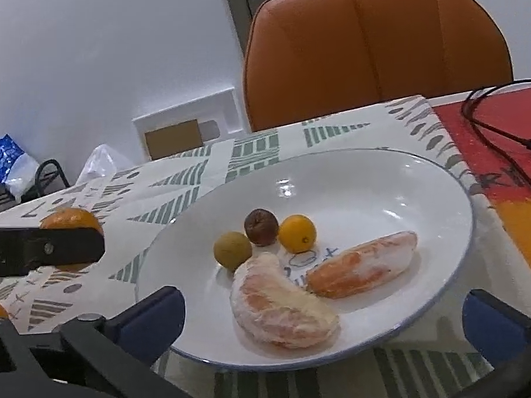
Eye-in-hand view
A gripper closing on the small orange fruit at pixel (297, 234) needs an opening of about 1 inch.
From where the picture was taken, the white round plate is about 12 inches away.
